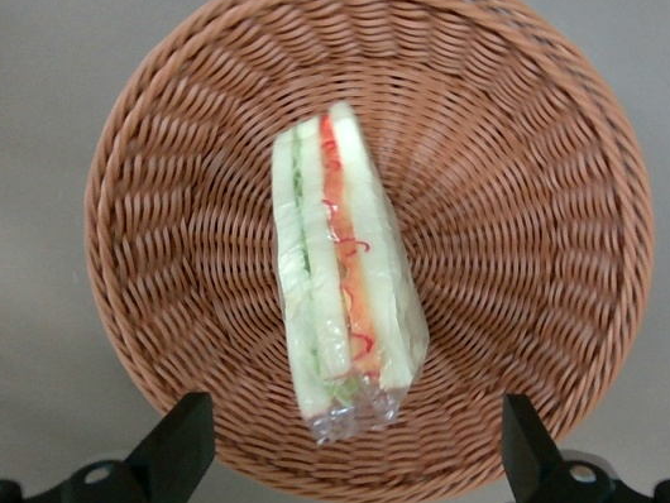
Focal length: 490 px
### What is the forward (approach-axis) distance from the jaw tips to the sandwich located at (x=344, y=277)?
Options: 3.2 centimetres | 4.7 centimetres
4.7 centimetres

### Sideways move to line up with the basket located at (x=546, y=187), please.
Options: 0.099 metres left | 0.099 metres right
0.099 metres right

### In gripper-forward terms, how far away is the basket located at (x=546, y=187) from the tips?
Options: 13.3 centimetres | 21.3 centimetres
13.3 centimetres

